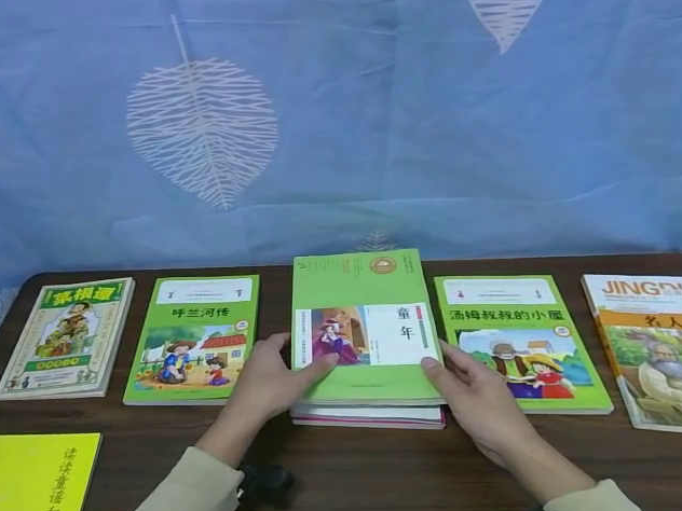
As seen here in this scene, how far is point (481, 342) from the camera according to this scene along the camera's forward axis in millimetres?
659

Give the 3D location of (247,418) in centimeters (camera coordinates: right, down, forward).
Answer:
(-8.7, 16.8, 46.6)

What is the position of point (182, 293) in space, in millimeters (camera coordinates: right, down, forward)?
(-227, 60, 711)

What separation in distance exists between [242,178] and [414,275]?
0.26 m

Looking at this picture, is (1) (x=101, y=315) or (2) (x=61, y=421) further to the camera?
(1) (x=101, y=315)

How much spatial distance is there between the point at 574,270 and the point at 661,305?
0.527ft

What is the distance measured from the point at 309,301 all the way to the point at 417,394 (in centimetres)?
17.8

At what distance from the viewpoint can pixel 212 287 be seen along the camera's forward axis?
720 mm

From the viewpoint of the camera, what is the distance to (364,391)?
22.15 inches

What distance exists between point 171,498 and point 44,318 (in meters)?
0.41

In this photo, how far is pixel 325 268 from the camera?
694 mm

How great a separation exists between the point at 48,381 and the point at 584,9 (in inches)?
28.27

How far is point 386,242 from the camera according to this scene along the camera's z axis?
74.3cm

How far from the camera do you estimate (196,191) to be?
62.5 centimetres

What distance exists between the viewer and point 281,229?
28.30 inches

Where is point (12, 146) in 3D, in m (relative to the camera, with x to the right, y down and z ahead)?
(-0.342, -0.127, 0.498)

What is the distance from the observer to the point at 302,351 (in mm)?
593

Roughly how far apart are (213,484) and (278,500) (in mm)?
130

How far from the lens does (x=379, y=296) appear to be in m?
0.65
